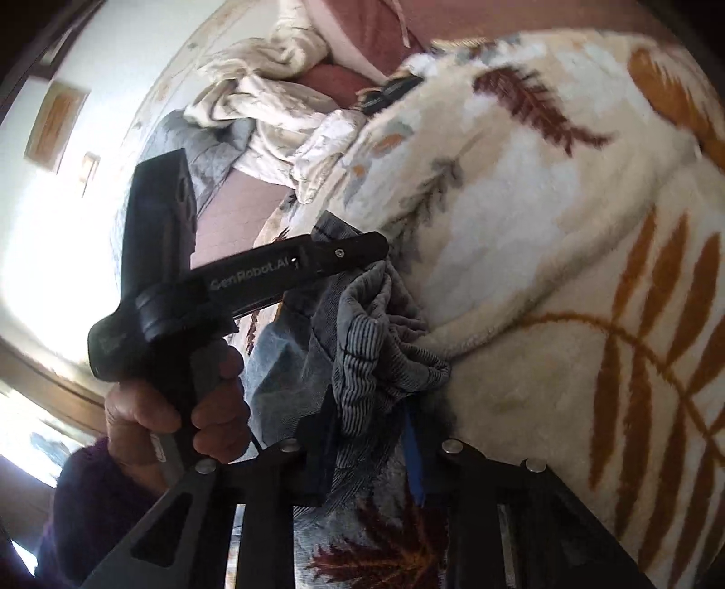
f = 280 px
**Question:** Give me the depth of the surface at [564, 305]. Answer in centimeters.
**Answer:** 8.1

**Question:** Estimate how far from the lens the surface at [236, 156] is. Answer in centimeters.
**Answer:** 45.1

**Question:** Let me check the distance from the surface at [236, 156] to the surface at [359, 324]. Answer in centimeters.
**Answer:** 55.4

**Question:** Find how much deeper the surface at [301, 431] is than the surface at [576, 443] in this image. Answer in centimeters.
**Answer:** 2.7

**Question:** In terms of distance to the camera, which is greater: the surface at [519, 162] or the surface at [305, 454]?
**Answer:** surface at [519, 162]

**Question:** What depth does the camera see the surface at [359, 324] at (centimeters)?
**Answer:** 9.5

